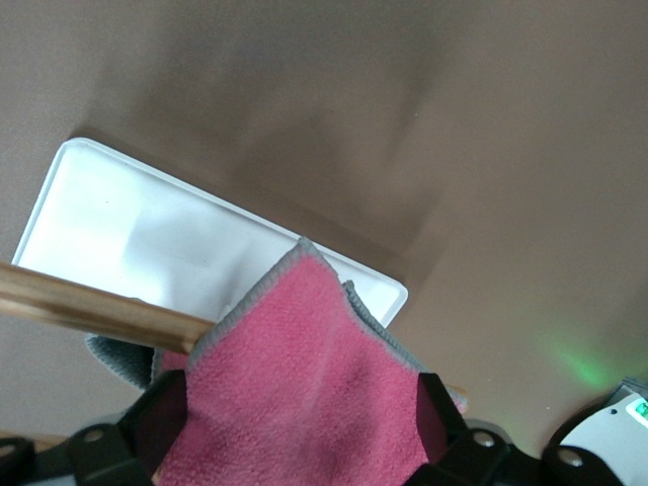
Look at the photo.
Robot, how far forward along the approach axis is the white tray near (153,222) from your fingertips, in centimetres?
Around 6.2 cm forward.

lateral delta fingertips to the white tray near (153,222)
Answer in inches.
Roughly 3.5 in left for the white tray near (153,222).

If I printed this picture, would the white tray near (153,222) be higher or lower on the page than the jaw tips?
In the picture, the white tray near (153,222) appears higher than the jaw tips.

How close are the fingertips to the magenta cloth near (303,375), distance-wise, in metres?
0.008 m from the fingertips.

